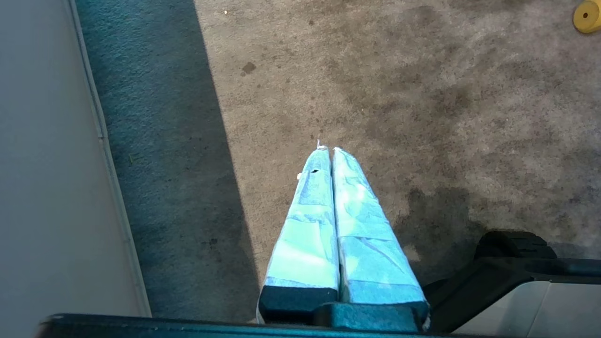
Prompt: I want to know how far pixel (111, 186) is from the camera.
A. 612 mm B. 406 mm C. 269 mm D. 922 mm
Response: B

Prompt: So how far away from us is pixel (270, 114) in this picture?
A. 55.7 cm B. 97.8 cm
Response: A

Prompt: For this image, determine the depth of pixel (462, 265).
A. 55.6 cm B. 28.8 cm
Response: A

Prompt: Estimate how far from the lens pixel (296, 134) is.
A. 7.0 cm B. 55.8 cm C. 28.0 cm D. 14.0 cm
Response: B

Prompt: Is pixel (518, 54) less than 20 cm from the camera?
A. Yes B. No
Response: B

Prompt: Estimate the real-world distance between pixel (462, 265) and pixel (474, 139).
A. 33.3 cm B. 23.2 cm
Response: B

